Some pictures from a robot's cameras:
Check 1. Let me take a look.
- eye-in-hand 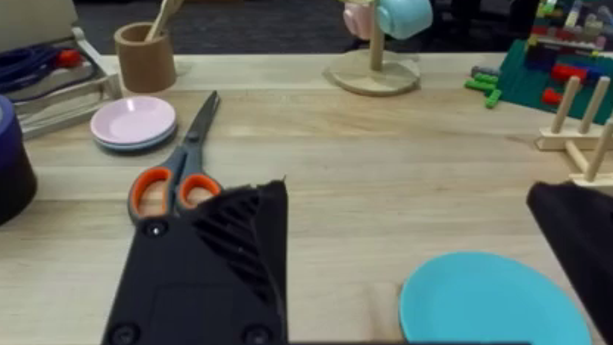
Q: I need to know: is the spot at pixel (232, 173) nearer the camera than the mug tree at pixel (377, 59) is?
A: Yes
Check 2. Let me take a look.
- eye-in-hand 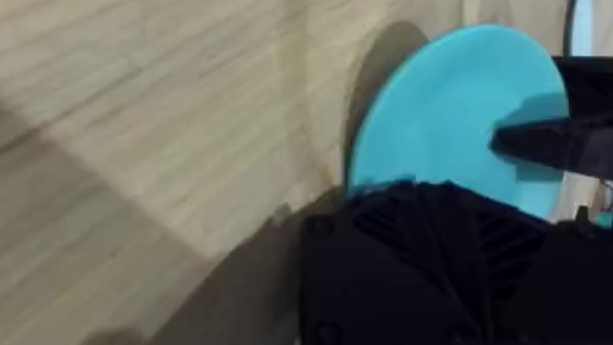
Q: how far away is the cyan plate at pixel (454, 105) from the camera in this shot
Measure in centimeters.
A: The cyan plate at pixel (454, 105) sits 20.1 centimeters from the camera.
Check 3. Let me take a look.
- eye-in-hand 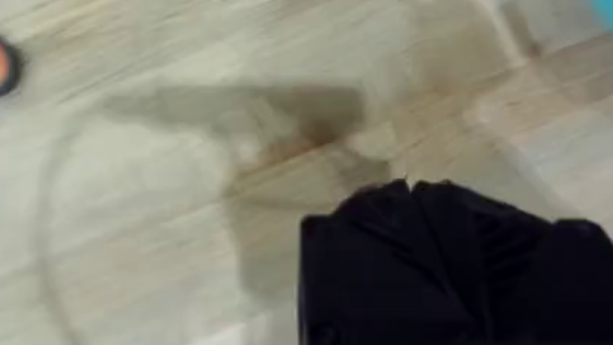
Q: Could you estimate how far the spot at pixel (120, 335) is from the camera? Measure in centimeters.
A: The distance between the lens and the spot at pixel (120, 335) is 35.8 centimeters.
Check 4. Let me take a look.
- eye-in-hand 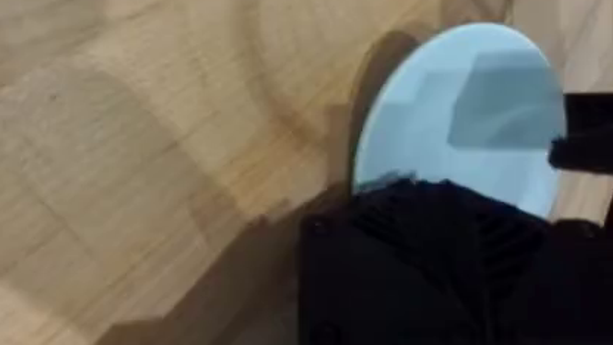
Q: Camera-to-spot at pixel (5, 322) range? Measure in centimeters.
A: The estimated depth of the spot at pixel (5, 322) from the camera is 10.3 centimeters.
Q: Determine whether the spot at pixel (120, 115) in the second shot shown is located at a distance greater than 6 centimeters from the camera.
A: Yes
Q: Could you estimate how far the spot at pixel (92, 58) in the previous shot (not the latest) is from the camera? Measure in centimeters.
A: The z-distance from the camera to the spot at pixel (92, 58) in the previous shot (not the latest) is 34.6 centimeters.
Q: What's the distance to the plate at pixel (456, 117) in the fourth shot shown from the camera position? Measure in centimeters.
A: From the lens, the plate at pixel (456, 117) in the fourth shot shown is about 20.0 centimeters away.
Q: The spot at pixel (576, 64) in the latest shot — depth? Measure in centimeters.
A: Looking through the camera, the spot at pixel (576, 64) in the latest shot is about 45.1 centimeters away.
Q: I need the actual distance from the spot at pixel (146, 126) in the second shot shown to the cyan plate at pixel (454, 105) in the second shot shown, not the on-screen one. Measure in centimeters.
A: The estimated distance from the cyan plate at pixel (454, 105) in the second shot shown to the spot at pixel (146, 126) in the second shot shown is 12.5 centimeters.
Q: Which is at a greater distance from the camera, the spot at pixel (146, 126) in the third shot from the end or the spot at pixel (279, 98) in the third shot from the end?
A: Of the spot at pixel (146, 126) in the third shot from the end and the spot at pixel (279, 98) in the third shot from the end, the camera is farther from the spot at pixel (279, 98) in the third shot from the end.
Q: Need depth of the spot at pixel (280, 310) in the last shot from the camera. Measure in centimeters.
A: The spot at pixel (280, 310) in the last shot has a depth from the camera of 16.9 centimeters.
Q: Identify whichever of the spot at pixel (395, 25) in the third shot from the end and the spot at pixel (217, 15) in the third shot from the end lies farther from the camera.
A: Between the spot at pixel (395, 25) in the third shot from the end and the spot at pixel (217, 15) in the third shot from the end, the greater distance from the camera belongs to the spot at pixel (395, 25) in the third shot from the end.
